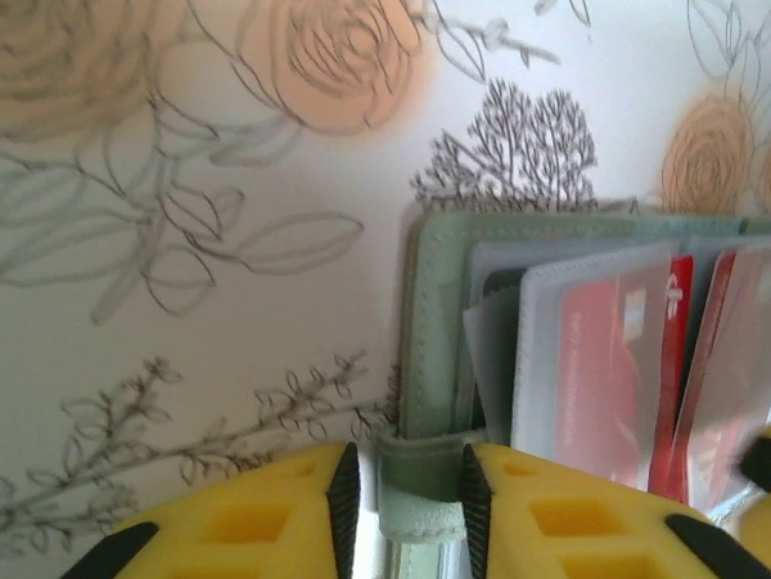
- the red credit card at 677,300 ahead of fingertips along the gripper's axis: 3.5 centimeters
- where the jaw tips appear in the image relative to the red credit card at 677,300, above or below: below
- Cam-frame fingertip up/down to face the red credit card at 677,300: up
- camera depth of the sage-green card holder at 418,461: 9.4 centimeters
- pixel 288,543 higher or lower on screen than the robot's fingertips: lower
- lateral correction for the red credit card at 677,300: right
